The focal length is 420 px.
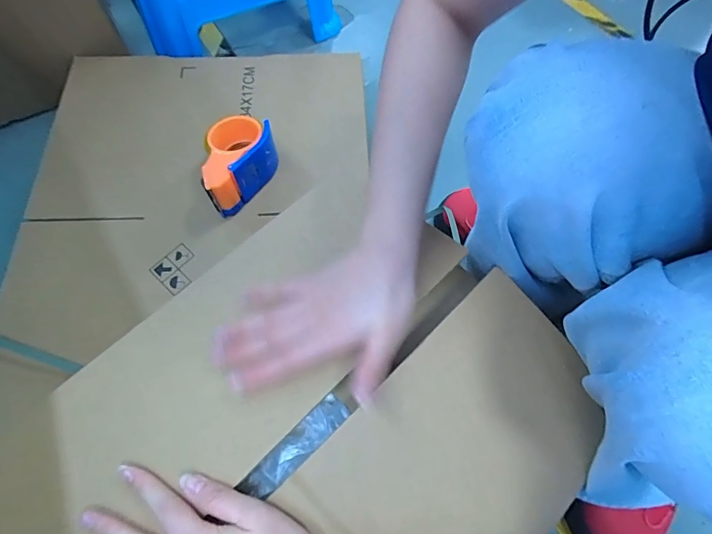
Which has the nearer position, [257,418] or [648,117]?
[648,117]

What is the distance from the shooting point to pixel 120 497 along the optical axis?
11.93 inches

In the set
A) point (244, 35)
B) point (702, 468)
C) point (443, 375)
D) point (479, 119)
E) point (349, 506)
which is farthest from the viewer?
point (244, 35)

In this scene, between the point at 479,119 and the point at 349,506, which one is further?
the point at 349,506

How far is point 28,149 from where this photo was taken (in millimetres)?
812

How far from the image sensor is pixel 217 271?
0.395m

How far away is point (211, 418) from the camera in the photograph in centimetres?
32.6

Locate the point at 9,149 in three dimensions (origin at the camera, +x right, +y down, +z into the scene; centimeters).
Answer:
(-66.0, -22.3, 80.0)

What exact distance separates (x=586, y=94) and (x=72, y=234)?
0.669 m

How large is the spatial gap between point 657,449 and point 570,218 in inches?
4.99

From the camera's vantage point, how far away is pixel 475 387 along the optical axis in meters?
0.339

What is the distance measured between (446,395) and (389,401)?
0.153 feet

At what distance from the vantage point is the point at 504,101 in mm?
256

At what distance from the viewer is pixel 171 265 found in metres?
0.591

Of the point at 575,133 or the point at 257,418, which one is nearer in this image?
the point at 575,133

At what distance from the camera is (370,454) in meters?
0.312

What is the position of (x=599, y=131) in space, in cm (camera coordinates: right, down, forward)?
(12.8, -7.1, 22.1)

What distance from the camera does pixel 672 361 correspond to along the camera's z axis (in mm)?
195

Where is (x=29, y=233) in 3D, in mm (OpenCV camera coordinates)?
(-468, -49, 603)

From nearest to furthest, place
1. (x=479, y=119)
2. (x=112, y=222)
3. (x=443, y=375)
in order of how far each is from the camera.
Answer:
(x=479, y=119), (x=443, y=375), (x=112, y=222)

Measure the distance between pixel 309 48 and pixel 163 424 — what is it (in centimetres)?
80.6

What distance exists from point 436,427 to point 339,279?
0.138 meters

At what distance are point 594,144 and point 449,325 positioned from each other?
0.170 m
